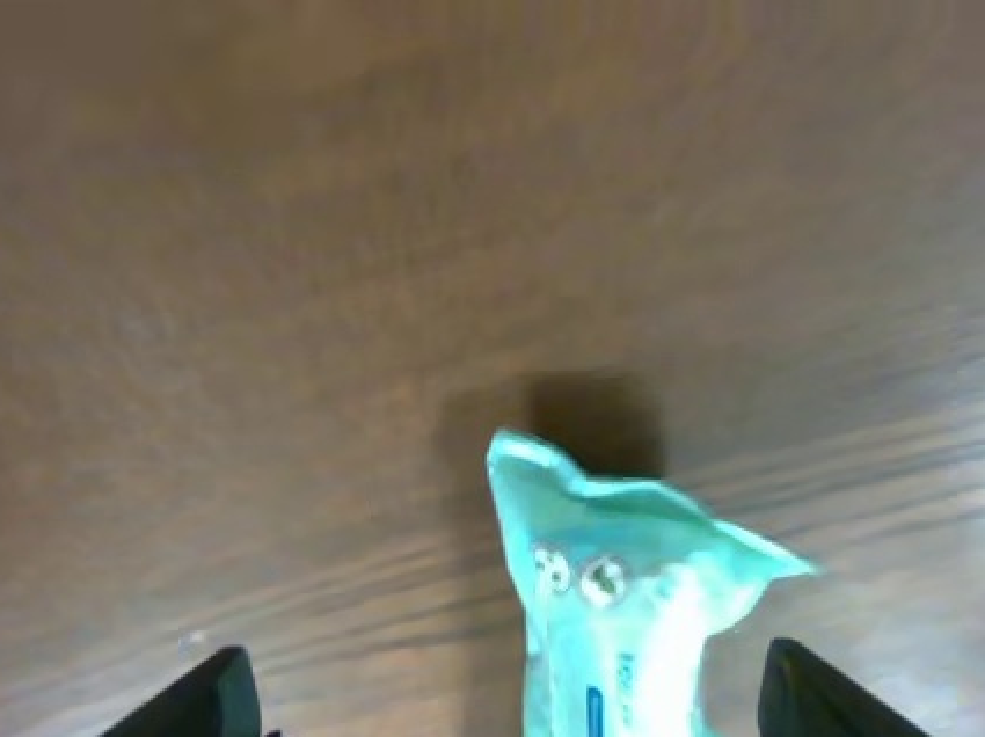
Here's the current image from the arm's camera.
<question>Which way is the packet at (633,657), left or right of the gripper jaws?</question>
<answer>Right</answer>
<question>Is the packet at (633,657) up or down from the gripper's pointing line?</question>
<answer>Down</answer>
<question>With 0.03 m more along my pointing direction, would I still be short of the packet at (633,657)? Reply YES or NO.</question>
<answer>YES</answer>
